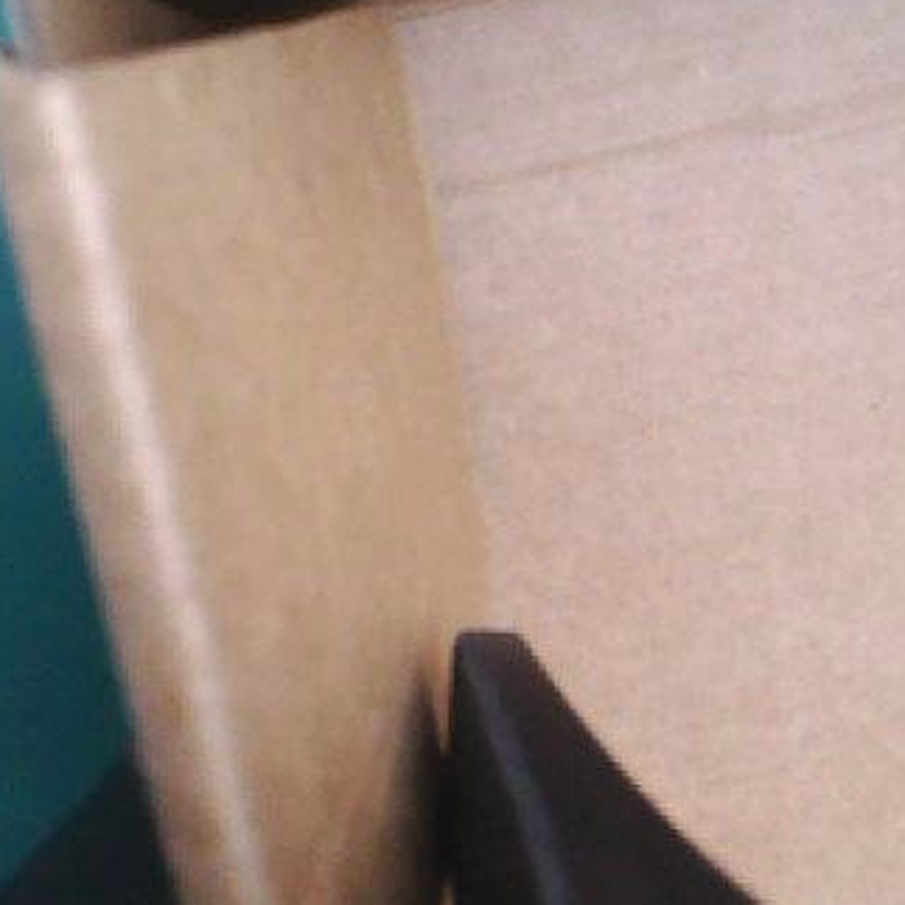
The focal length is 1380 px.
[INFO] three-part fingertip move to the brown cardboard box at column 749, row 306: right 42 mm, up 23 mm and forward 47 mm
